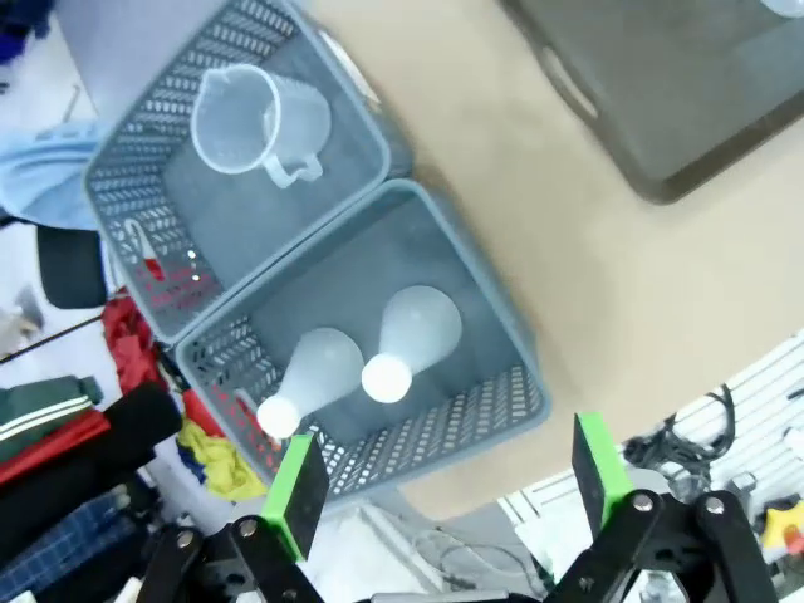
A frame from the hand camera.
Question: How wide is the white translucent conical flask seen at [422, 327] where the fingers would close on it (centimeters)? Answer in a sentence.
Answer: The span of the white translucent conical flask seen at [422, 327] from edge to edge is 6.1 centimeters.

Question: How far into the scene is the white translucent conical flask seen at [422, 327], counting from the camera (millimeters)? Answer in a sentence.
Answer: The white translucent conical flask seen at [422, 327] appears at a camera distance of 416 millimeters.

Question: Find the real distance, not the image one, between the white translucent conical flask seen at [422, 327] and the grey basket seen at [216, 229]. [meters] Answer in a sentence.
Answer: Measured in 3D, the distance from the white translucent conical flask seen at [422, 327] to the grey basket seen at [216, 229] is 0.284 meters.

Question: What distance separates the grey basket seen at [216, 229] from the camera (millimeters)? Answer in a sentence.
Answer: The range from the camera to the grey basket seen at [216, 229] is 511 millimeters.

